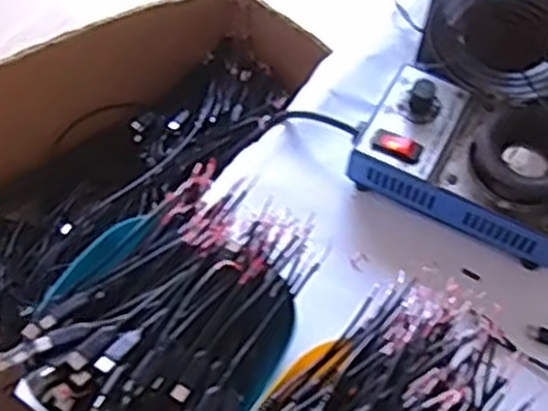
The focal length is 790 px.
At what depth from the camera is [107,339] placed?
0.427 m

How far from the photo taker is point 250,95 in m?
0.836

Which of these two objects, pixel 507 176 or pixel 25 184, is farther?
pixel 25 184

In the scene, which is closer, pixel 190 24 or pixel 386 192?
pixel 386 192

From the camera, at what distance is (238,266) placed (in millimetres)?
461

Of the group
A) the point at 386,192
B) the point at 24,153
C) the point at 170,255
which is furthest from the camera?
the point at 24,153

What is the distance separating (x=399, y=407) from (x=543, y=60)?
0.925 feet

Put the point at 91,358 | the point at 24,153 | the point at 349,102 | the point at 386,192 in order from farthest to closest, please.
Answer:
1. the point at 24,153
2. the point at 349,102
3. the point at 386,192
4. the point at 91,358

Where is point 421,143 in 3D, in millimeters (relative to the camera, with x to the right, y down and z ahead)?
(99, -42, 526)

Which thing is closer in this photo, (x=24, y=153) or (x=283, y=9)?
(x=24, y=153)

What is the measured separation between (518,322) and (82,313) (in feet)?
0.884

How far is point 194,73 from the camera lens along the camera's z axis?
0.898m

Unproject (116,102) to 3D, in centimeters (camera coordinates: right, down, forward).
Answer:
(-17.0, -11.1, 86.7)

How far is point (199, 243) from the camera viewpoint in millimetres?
475

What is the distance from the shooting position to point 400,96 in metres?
0.545

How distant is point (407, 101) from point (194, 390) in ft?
0.800

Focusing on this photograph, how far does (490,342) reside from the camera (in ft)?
1.457

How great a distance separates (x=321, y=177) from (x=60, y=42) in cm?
36.6

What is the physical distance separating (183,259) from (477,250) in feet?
0.657

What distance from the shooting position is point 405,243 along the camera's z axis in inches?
20.93

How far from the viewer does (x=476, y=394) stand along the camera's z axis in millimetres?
437

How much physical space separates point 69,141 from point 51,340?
457 millimetres

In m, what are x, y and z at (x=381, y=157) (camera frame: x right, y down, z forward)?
(0.071, -0.032, 0.520)
